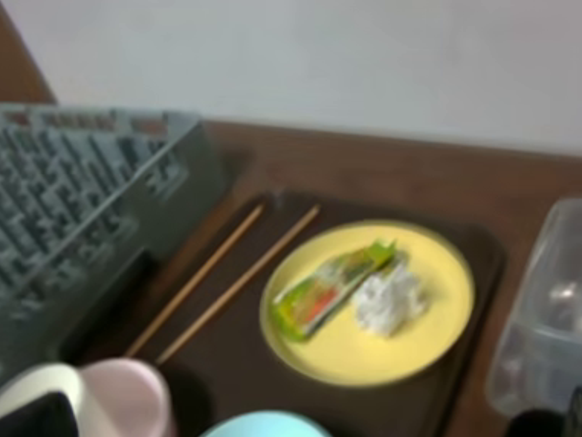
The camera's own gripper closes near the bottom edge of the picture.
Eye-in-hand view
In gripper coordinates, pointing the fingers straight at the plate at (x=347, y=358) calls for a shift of 0.029 m to the right and 0.180 m down.
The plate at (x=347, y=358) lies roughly 0.323 m from the fingertips.
